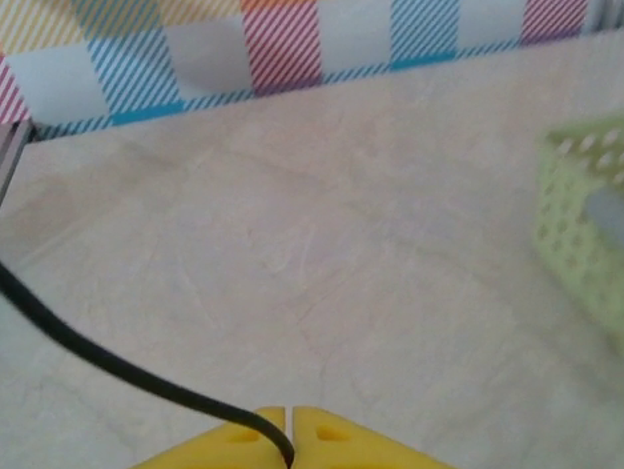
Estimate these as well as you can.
Please determine how far apart pixel column 354, row 380 and pixel column 397, row 304 are. Report lengths in m. Round it. Tell me briefly.
The distance of pixel column 354, row 380 from pixel column 397, row 304 is about 0.06m.
Please determine how far apart pixel column 623, row 297 and pixel column 172, row 460 are. Report lengths in m. Round it. Tell me briefly.
The distance of pixel column 623, row 297 from pixel column 172, row 460 is about 0.26m.
Please determine how far apart pixel column 445, row 335 and pixel column 49, row 401 are. Report lengths in m. Round it. Tell me briefly.
The distance of pixel column 445, row 335 from pixel column 49, row 401 is about 0.23m.
